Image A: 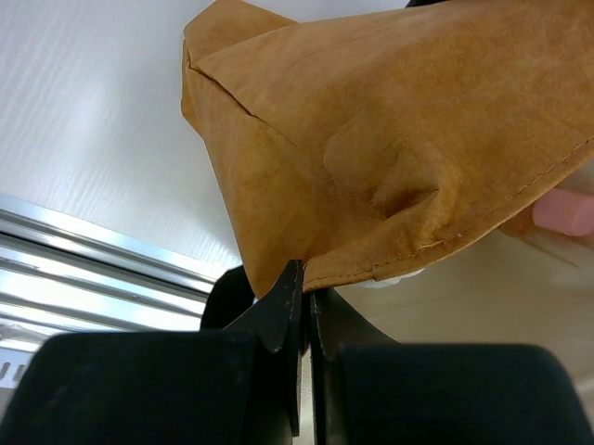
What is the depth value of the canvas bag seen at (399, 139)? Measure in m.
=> 0.123
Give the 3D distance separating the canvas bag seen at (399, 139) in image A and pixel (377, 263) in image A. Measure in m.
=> 0.045
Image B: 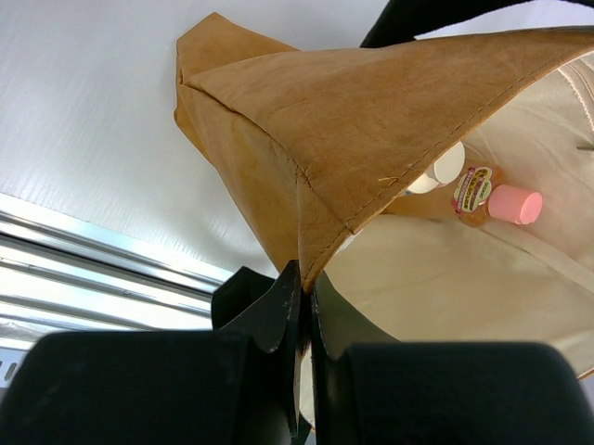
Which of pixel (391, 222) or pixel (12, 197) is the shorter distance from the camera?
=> pixel (12, 197)
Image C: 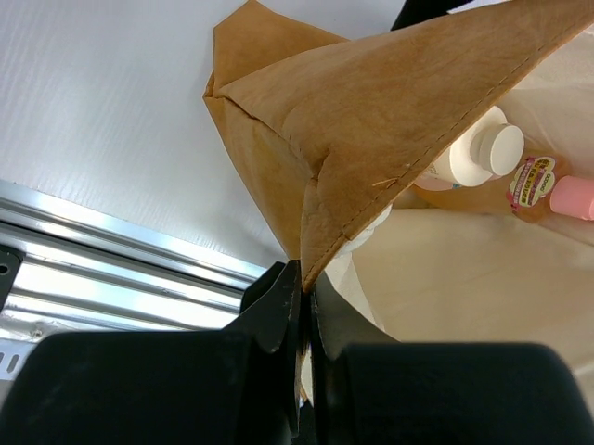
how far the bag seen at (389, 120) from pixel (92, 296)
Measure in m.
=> 0.318
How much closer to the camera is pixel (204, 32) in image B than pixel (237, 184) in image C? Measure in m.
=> 0.050
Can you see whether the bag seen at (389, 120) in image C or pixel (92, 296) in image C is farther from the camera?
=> pixel (92, 296) in image C
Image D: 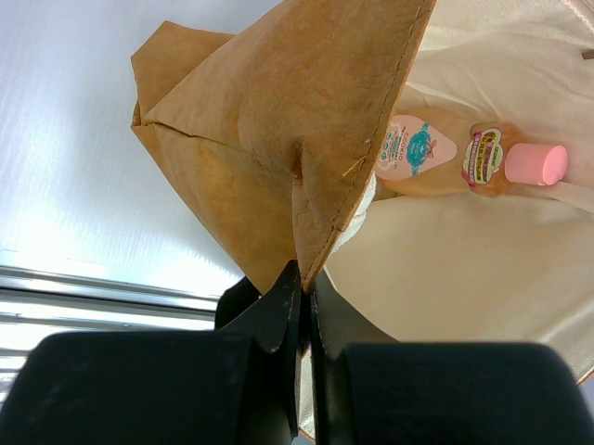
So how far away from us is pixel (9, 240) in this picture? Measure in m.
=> 0.280
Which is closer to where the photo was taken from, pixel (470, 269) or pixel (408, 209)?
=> pixel (470, 269)
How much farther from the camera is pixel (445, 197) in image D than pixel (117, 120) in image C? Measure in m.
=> 0.060
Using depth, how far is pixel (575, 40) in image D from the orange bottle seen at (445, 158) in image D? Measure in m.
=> 0.123
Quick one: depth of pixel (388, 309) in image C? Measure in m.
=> 0.317
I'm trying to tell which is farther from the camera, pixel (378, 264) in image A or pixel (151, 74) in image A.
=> pixel (151, 74) in image A
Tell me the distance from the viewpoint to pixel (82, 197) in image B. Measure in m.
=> 0.313
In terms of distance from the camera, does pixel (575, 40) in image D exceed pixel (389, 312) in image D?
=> nope
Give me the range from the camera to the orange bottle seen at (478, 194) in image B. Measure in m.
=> 0.324
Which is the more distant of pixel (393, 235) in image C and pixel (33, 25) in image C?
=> pixel (393, 235) in image C
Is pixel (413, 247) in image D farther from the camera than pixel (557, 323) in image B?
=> yep
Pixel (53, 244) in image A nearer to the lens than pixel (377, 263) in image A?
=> nope
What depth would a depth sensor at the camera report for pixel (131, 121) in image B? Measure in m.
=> 0.314
